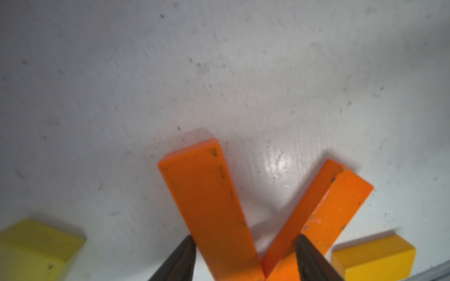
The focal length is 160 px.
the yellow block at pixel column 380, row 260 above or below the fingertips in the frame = below
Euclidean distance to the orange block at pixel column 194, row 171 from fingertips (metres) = 0.051
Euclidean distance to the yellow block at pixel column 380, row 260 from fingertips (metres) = 0.109
